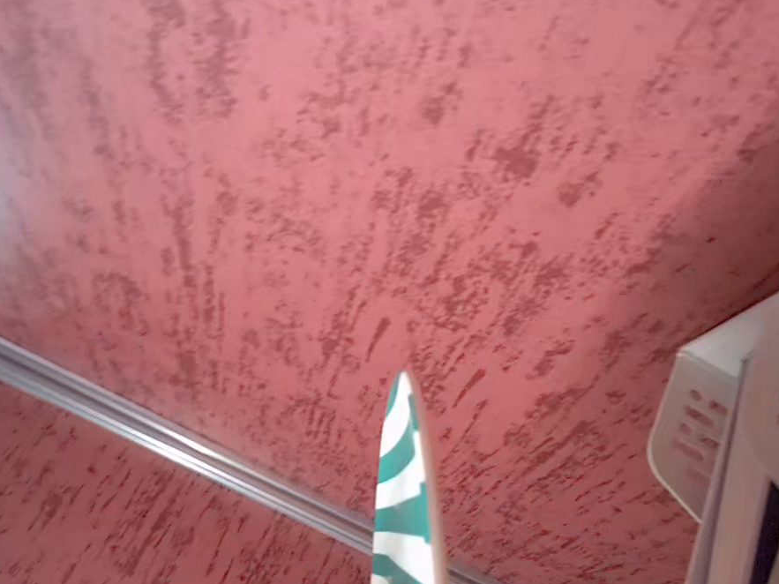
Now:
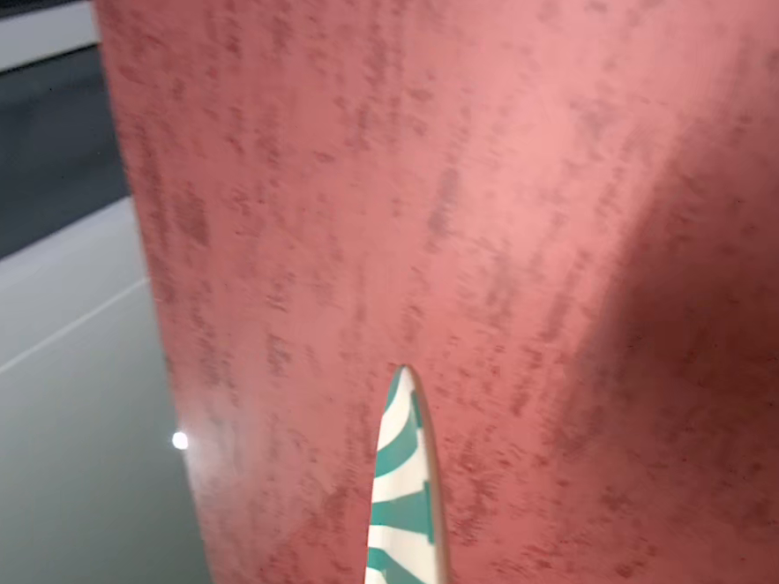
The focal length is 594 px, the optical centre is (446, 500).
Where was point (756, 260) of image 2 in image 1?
out of view
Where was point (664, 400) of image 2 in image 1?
out of view
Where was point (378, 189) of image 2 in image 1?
out of view
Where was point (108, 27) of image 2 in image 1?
out of view
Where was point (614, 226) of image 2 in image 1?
out of view
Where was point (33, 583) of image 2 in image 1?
out of view
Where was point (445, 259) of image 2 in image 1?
out of view
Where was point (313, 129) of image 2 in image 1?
out of view
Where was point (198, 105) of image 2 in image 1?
out of view
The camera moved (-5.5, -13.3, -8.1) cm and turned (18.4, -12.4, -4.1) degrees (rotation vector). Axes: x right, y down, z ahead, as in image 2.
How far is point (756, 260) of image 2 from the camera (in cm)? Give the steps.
In image 1: out of view, so can't triangulate
Depth ≈ 27.3 cm
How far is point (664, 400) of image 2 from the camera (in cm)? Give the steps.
In image 1: out of view, so can't triangulate
Depth ≈ 33.8 cm
